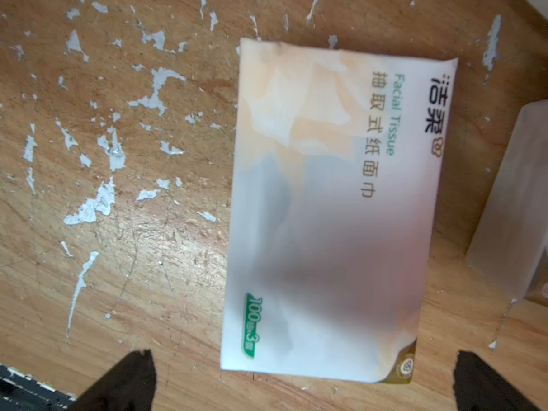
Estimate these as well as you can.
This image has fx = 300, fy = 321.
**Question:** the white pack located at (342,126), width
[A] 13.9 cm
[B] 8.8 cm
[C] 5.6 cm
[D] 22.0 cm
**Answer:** [B] 8.8 cm

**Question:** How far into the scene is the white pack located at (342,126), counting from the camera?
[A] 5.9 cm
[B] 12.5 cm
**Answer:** [B] 12.5 cm

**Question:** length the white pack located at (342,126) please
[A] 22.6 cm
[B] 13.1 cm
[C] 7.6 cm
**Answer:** [B] 13.1 cm

